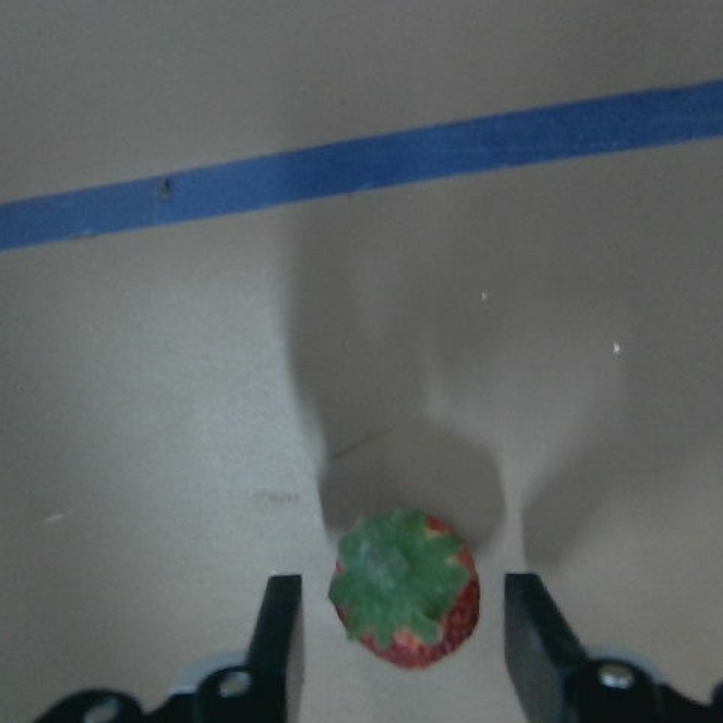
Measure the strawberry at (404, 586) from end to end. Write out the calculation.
True size: about 3.1 cm
Opposite edges: (370, 518), (440, 657)
Apparent size = sqrt((440 - 370)^2 + (657 - 518)^2) = 156 px
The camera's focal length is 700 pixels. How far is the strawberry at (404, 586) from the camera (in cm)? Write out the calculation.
Distance from the camera = focal length * true size / apparent size = 700 * 3.1 / 156 = 13.9 cm
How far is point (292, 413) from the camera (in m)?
0.158
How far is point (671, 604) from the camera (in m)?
0.161
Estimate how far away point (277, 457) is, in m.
0.162
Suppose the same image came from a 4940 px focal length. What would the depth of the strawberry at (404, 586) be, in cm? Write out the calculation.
Distance from the camera = focal length * true size / apparent size = 4940 * 3.1 / 156 = 98.2 cm
